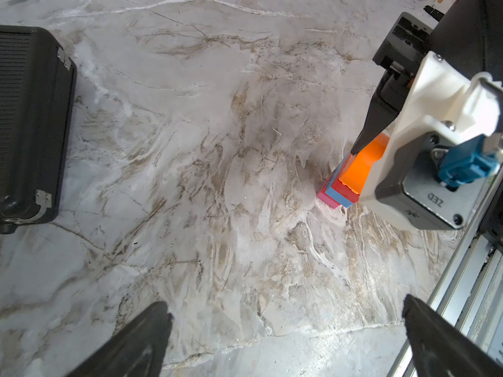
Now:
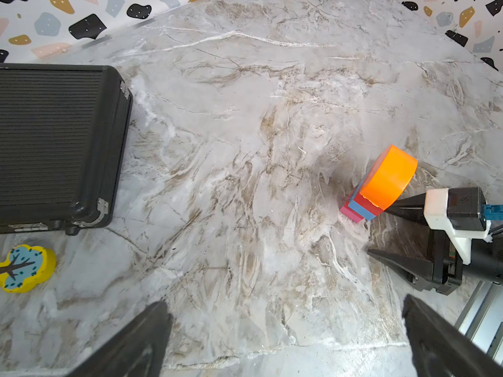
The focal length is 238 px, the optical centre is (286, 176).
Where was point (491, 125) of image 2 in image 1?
hidden
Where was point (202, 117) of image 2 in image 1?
[163, 93]
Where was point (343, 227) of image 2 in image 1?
[320, 213]
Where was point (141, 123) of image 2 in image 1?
[89, 99]
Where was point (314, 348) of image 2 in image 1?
[291, 337]
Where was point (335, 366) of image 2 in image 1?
[312, 353]
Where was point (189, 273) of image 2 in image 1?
[154, 269]
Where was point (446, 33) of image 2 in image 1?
[424, 8]
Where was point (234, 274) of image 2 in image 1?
[205, 267]
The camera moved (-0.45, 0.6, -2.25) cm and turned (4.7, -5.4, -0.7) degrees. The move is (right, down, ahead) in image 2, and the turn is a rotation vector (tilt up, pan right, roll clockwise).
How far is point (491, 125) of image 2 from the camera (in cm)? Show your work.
Match in image 1: hidden, so can't triangulate
Depth ≈ 46.5 cm
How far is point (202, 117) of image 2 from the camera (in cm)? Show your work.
Match in image 1: (163, 93)
Lens distortion: small
Corrected for the turn = (163, 93) rotated by (-4.7, 5.4, 0.7) degrees = (194, 116)
Disparity in x = 194 - 202 = -8 px, too small to triangulate
Depth ≈ 39.7 cm
